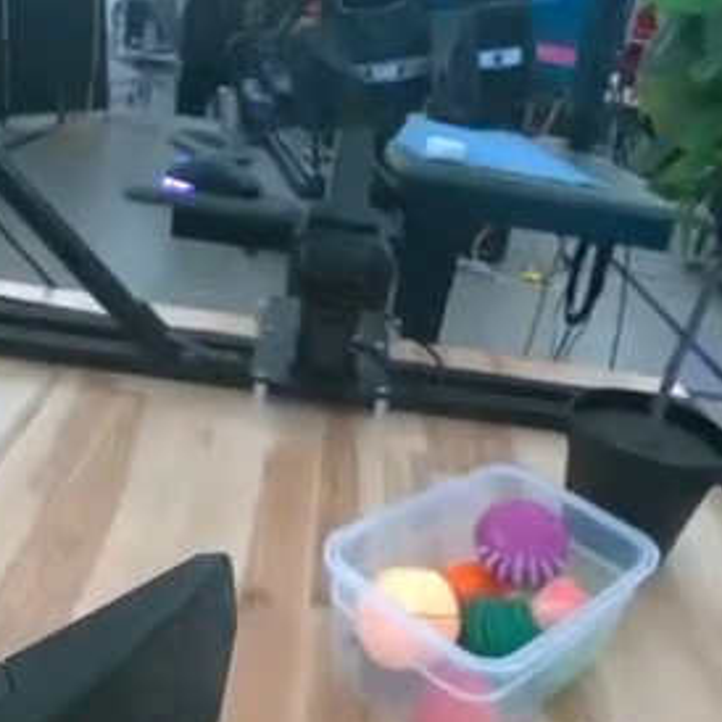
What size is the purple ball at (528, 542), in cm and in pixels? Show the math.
Actual span ≈ 5.3 cm
Edges: (475, 542), (567, 542)
Span in the image = 567 - 475 = 92 px
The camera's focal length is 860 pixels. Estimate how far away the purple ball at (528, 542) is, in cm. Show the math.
Depth = focal length · actual span / span in the image = 860 · 5.3 / 92 = 49.5 cm
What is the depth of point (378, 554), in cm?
46.1
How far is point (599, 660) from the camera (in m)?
0.523
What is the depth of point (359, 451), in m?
0.695
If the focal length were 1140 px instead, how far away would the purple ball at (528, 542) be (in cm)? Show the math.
Depth = focal length · actual span / span in the image = 1140 · 5.3 / 92 = 65.7 cm
